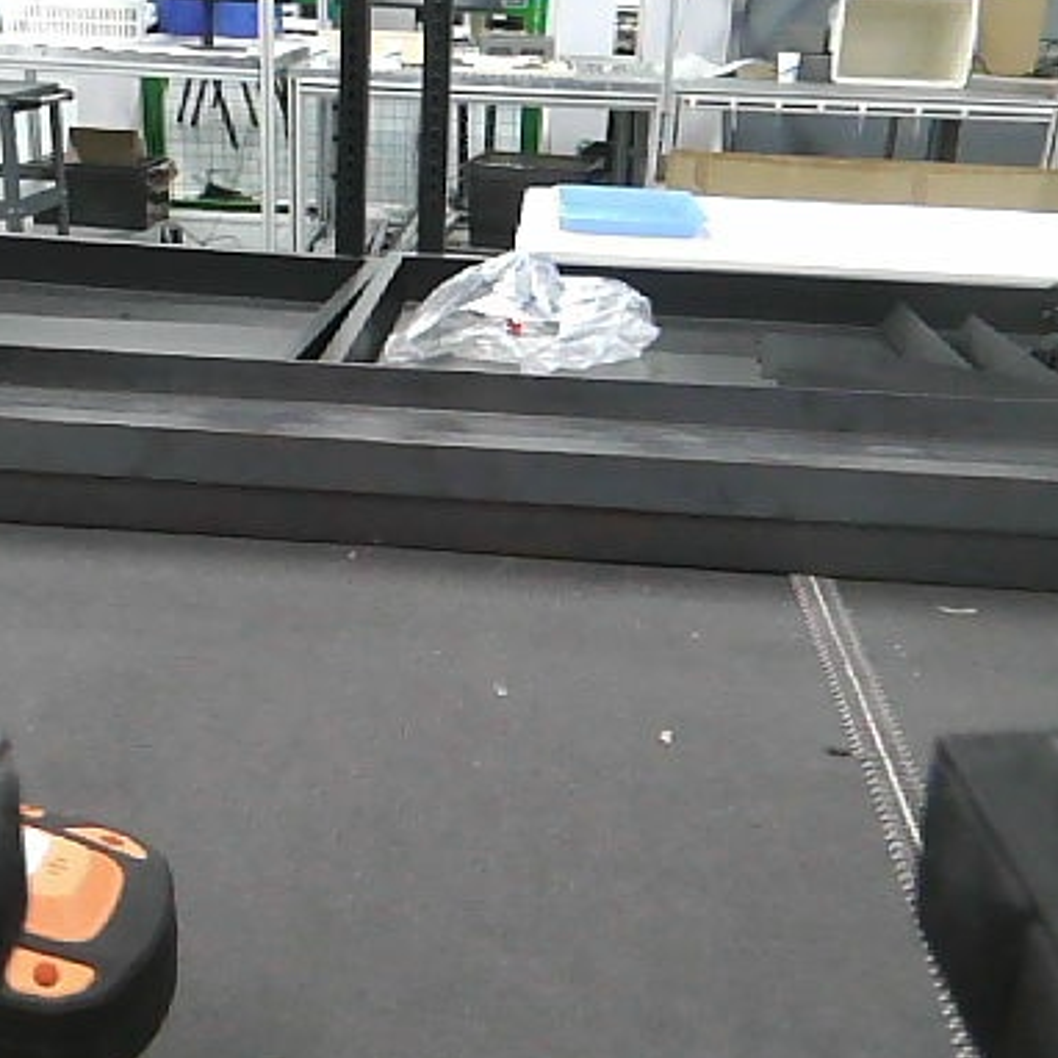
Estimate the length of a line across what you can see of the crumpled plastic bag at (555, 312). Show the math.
Real size ≈ 29.6 cm
Endpoints: (414, 312), (652, 312)
Apparent size = 652 - 414 = 238 px
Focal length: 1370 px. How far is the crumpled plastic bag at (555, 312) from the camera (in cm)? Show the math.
Distance from the camera = focal length × real size / apparent size = 1370 × 29.6 / 238 = 170.4 cm
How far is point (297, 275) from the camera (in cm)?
180.3
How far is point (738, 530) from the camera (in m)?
0.898
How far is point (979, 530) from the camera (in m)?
0.884
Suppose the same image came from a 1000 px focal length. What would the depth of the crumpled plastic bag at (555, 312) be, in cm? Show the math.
Distance from the camera = focal length × real size / apparent size = 1000 × 29.6 / 238 = 124.4 cm
